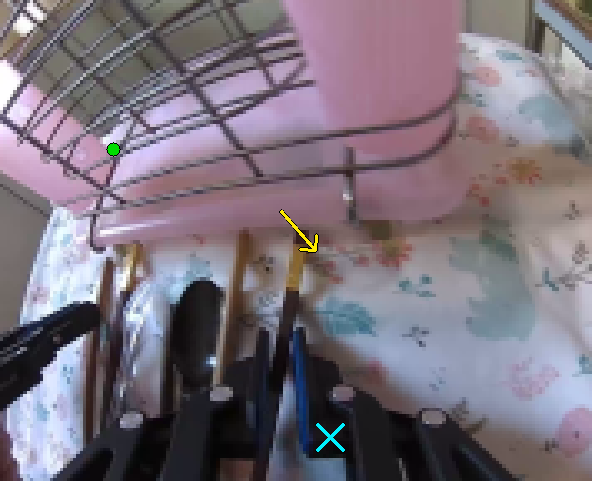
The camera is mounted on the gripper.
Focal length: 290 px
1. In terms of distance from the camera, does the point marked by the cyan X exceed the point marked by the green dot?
No.
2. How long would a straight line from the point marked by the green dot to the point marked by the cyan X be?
0.237 metres.
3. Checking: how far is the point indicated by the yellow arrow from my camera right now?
0.145 metres.
